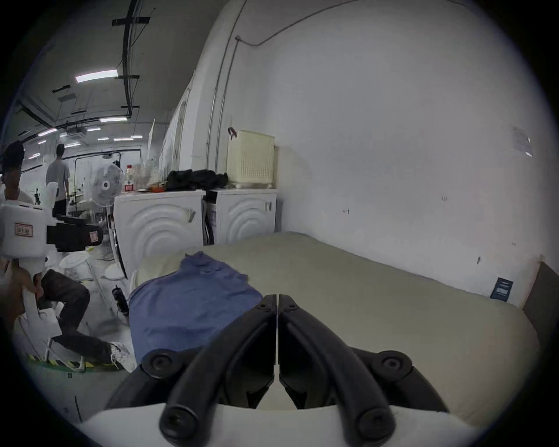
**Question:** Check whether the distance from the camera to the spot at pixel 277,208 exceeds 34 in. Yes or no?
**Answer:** Yes.

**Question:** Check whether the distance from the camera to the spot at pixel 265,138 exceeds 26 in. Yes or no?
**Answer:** Yes.

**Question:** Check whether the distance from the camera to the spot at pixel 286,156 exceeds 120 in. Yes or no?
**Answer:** No.

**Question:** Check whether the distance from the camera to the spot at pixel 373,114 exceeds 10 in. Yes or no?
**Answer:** Yes.

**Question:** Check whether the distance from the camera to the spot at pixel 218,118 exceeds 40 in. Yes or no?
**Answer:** Yes.

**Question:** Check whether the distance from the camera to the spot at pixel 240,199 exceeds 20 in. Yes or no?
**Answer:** Yes.

